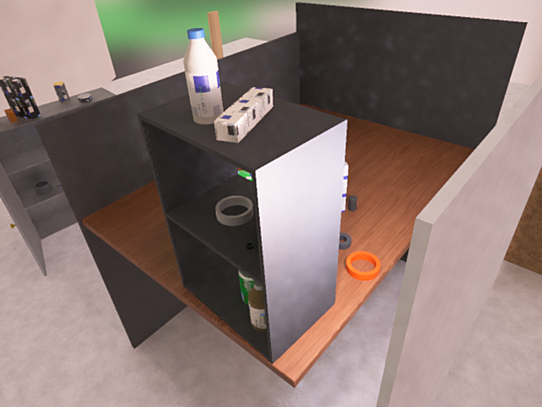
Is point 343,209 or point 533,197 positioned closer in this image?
point 343,209

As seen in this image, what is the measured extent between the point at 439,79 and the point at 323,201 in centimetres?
118.0

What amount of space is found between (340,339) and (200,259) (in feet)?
3.47

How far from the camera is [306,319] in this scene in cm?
98.9

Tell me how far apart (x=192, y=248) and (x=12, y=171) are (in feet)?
6.12

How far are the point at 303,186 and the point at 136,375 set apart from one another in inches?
59.76

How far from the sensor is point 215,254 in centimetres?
119.9

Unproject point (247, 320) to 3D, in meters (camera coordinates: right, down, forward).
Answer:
(-0.062, 0.311, 1.039)

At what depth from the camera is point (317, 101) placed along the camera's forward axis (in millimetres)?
2167

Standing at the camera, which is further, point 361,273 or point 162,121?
point 361,273

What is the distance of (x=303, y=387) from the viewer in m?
1.73

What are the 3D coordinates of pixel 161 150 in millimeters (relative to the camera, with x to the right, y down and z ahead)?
(-255, -123, 913)

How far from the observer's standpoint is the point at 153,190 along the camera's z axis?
1.59m

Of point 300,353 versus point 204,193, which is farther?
point 204,193

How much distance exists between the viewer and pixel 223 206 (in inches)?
39.00

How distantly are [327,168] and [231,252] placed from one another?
281 millimetres

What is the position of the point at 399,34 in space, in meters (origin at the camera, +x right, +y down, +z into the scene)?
(0.557, -0.733, 1.701)

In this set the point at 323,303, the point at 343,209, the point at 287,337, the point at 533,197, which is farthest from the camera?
the point at 533,197

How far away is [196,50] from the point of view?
70.7cm

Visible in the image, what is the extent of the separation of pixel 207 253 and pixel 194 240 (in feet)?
0.27

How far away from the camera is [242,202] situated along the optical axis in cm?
99.7

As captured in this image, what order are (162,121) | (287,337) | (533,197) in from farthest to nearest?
(533,197)
(287,337)
(162,121)

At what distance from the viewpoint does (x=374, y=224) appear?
134.9cm
